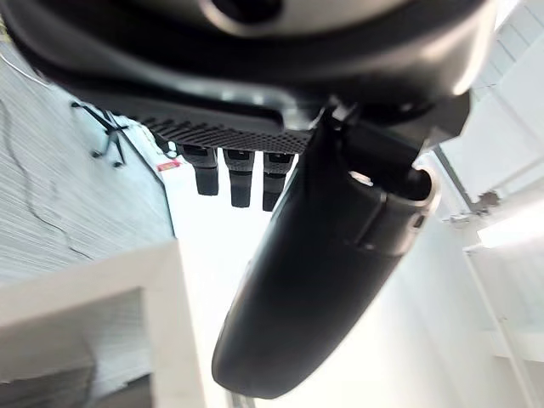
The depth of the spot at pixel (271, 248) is 71 millimeters.
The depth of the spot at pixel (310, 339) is 79 millimeters.
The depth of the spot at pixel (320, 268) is 67 millimeters.
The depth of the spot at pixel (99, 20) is 41 millimeters.
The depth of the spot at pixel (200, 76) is 47 millimeters.
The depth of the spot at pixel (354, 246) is 63 millimeters.
